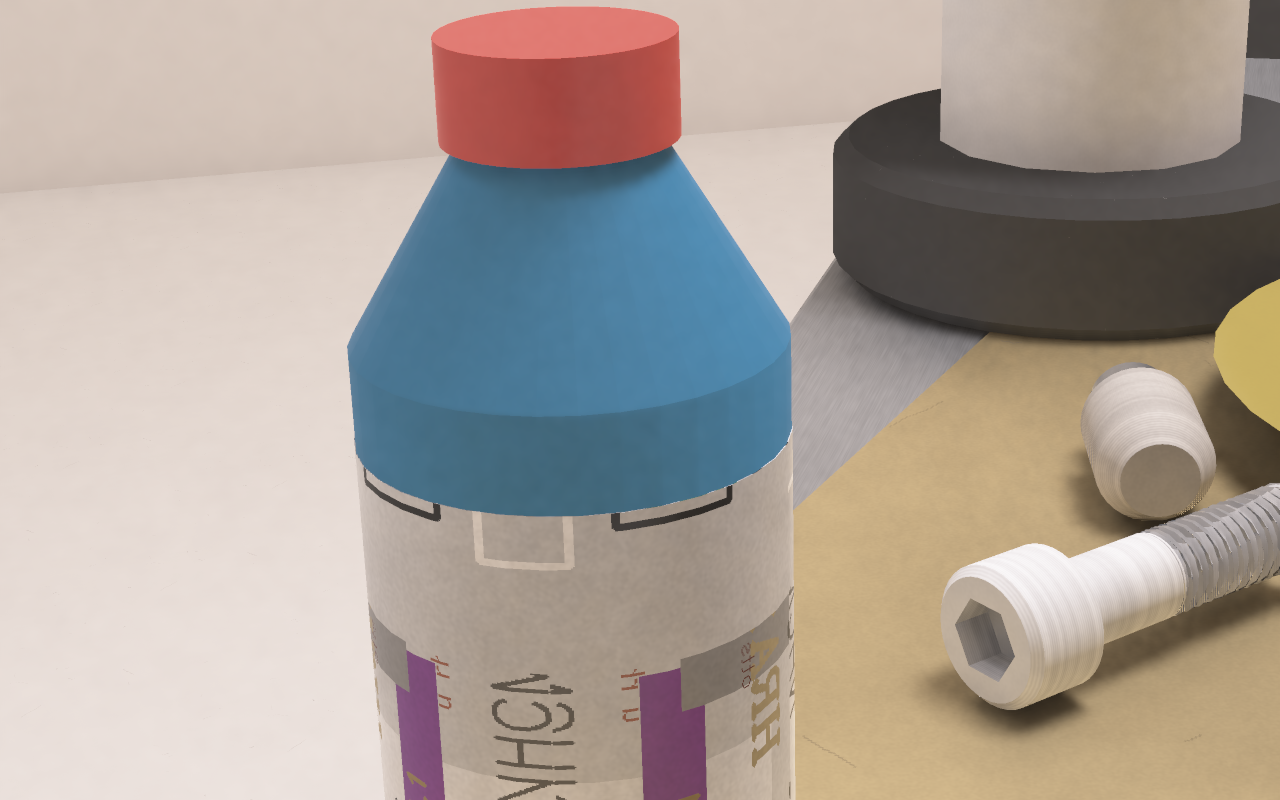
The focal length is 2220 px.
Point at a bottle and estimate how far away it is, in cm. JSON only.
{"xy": [574, 443], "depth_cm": 25.8}
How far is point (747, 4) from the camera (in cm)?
318.4
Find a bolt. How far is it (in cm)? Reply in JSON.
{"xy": [1097, 597], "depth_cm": 36.8}
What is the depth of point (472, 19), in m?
0.277
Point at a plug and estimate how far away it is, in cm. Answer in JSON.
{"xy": [1146, 443], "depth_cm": 42.2}
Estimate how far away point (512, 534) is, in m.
0.263
